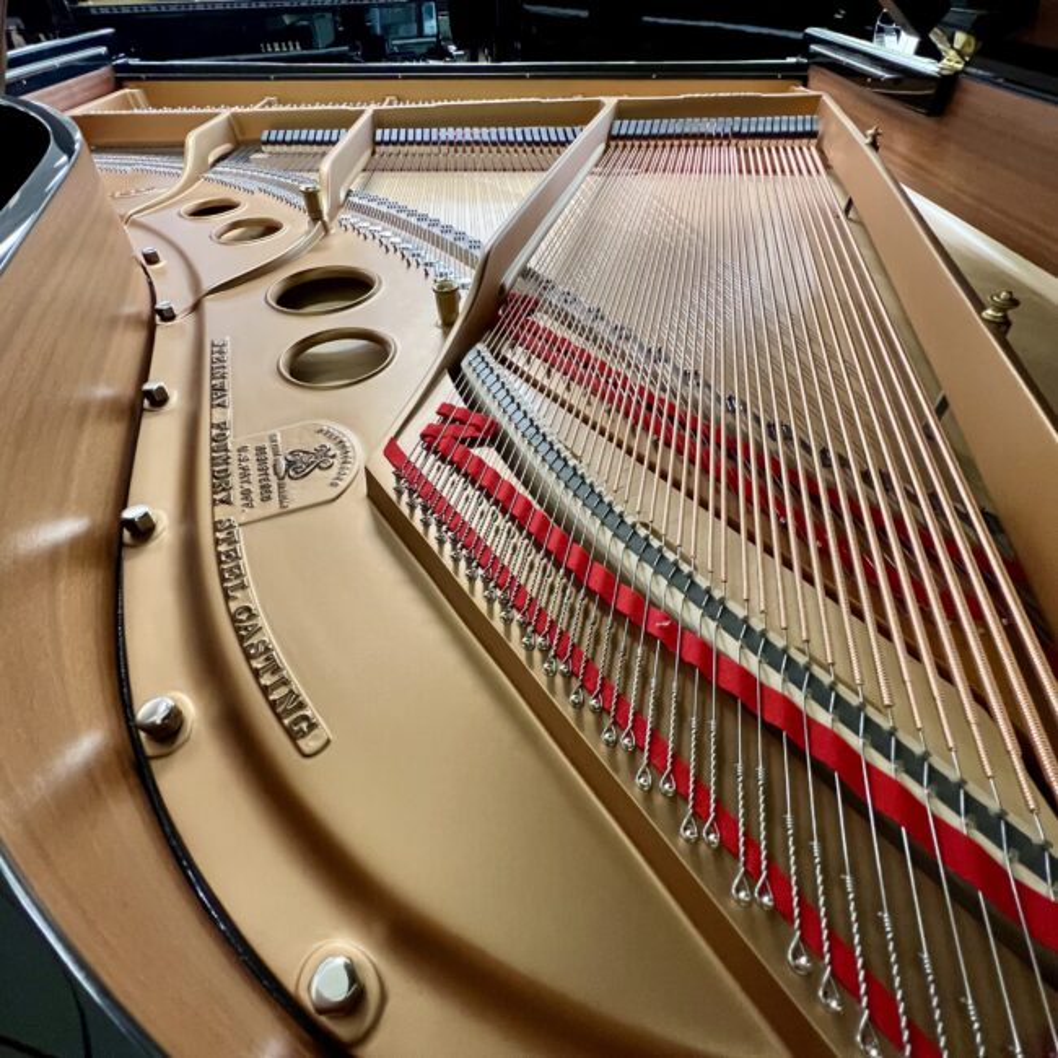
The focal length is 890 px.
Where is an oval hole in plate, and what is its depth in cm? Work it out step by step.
Position in the image: (336, 358)
Endpoints: (280, 368), (393, 347)
Size in pixels = √((393 - 280)² + (368 - 347)²) = 115 px
Real size ≈ 10.0 cm
Depth = focal length × real size / size in pixels = 890 × 10.0 / 115 = 77.4 cm
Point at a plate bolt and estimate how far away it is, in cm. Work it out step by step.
Position in the image: (336, 987)
Endpoints: (332, 1016), (339, 956)
Size in pixels = √((339 - 332)² + (1016 - 956)²) = 60 px
Real size ≈ 2.5 cm
Depth = focal length × real size / size in pixels = 890 × 2.5 / 60 = 37.1 cm
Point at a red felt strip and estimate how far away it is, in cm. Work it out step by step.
Position in the image: (773, 710)
Endpoints: (437, 446), (1057, 930)
Size in pixels = √((1057 - 437)² + (930 - 446)²) = 787 px
Real size ≈ 37.7 cm
Depth = focal length × real size / size in pixels = 890 × 37.7 / 787 = 42.6 cm
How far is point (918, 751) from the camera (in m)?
0.417
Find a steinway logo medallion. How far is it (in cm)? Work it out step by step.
Position in the image: (290, 469)
Endpoints: (231, 490), (355, 446)
Size in pixels = √((355 - 231)² + (490 - 446)²) = 132 px
Real size ≈ 9.0 cm
Depth = focal length × real size / size in pixels = 890 × 9.0 / 132 = 60.7 cm
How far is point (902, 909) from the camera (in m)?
0.377
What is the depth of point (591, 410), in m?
0.658
